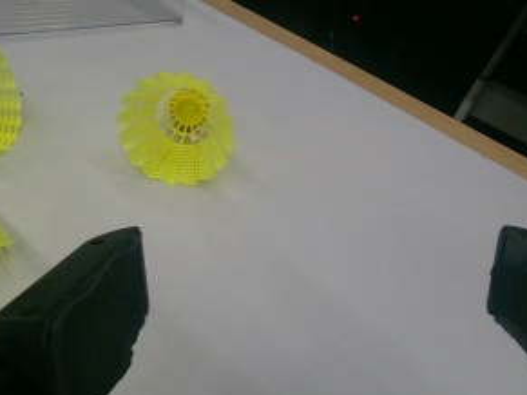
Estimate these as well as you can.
The yellow shuttlecock seen at [174, 122] less wide than 3 cm? (yes/no)
=> No.
depth of the yellow shuttlecock seen at [174, 122]
Use centimeters.
=> 23.2
